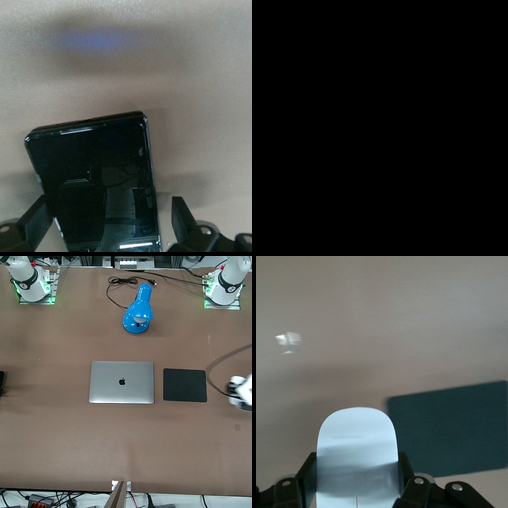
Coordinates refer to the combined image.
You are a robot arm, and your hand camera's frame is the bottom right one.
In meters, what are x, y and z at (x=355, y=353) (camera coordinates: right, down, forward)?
(-0.042, -0.044, 0.318)

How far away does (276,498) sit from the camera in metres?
0.094

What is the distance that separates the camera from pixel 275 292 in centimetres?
29.3

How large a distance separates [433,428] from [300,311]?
0.284 metres

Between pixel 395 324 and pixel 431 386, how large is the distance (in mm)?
114

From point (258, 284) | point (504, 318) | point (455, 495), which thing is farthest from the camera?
point (504, 318)

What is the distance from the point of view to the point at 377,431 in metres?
0.147

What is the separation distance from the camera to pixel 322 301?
0.299 metres

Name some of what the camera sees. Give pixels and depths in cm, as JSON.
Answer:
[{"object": "white mouse", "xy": [356, 439], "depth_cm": 14.3}]

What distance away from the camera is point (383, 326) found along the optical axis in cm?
31.1

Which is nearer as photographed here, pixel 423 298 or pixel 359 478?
pixel 359 478

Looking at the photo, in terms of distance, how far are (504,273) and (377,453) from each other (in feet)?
1.055

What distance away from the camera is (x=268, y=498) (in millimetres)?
103

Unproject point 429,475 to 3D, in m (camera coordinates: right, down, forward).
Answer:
(0.085, 0.165, 0.360)

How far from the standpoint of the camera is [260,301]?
295 mm

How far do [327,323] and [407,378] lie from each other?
0.497 ft

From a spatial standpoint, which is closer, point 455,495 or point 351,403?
point 455,495

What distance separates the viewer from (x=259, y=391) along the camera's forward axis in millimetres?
322
